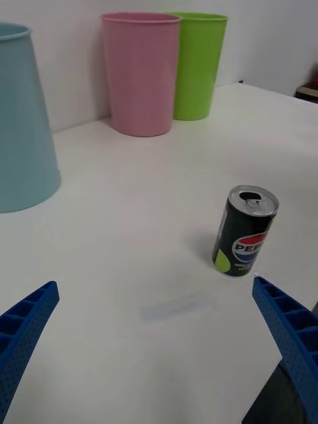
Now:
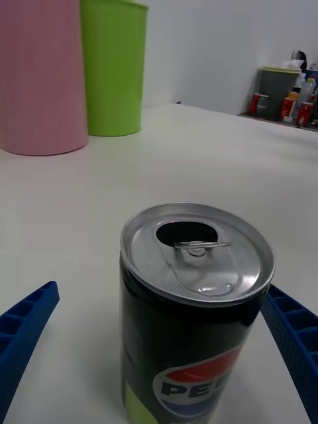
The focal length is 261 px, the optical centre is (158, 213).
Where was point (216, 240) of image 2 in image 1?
[260, 199]
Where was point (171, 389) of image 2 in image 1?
[239, 247]
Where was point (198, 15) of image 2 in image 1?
out of view
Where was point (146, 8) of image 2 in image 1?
[226, 20]
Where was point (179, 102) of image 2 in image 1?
[241, 81]
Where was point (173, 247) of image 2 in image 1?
[245, 200]
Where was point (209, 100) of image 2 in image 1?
[271, 75]
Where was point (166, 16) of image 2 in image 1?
[240, 3]
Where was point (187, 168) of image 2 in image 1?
[246, 151]
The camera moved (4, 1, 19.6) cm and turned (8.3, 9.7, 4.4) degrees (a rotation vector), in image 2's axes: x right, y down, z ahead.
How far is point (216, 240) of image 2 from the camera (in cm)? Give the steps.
Same point in image 1: (260, 199)
Lens distortion: small
Without the rotation = (260, 199) rotated by (-8.3, -9.7, -4.4) degrees = (212, 231)
Disparity in y = 231 - 240 = -9 px, too small to triangulate
Estimated depth ~ 9.7 cm
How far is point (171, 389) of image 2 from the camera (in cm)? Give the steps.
Same point in image 1: (239, 247)
Lens distortion: small
Without the rotation = (239, 247) rotated by (-8.3, -9.7, -4.4) degrees = (198, 280)
Disparity in y = 280 - 389 = -109 px
Pixels from centre = 280 - 213 = 67 px
Depth = (focal length * move down - pixels from centre * move ahead) / disparity = (261 * 1 - 67 * 19.6) / (-109) = (261 - 1313.2) / (-109) = -1052.2 / (-109) = 9.7 cm
